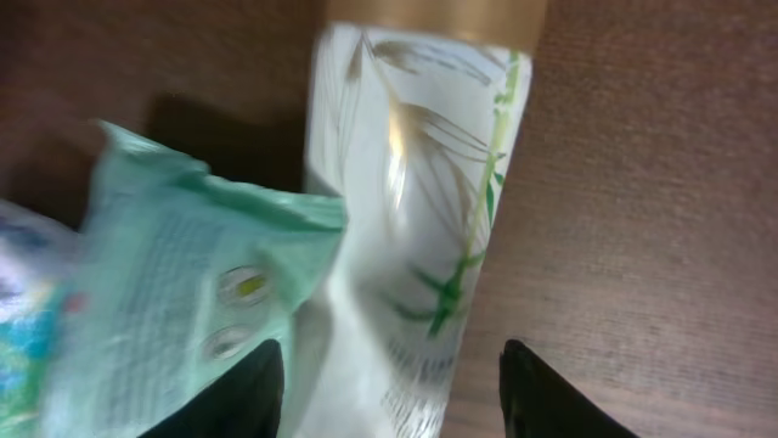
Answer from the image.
Q1. Given the gripper's current pointing direction, how far ahead of the fingertips is the white leaf-printed tube seen at x=419, y=84? Roughly is fine.
A1. Around 2cm forward.

Q2. Vertically, in the gripper's view, how far is the white leaf-printed tube seen at x=419, y=84 from the jaws' center line? Roughly is fine.
A2. Offset is 6cm up.

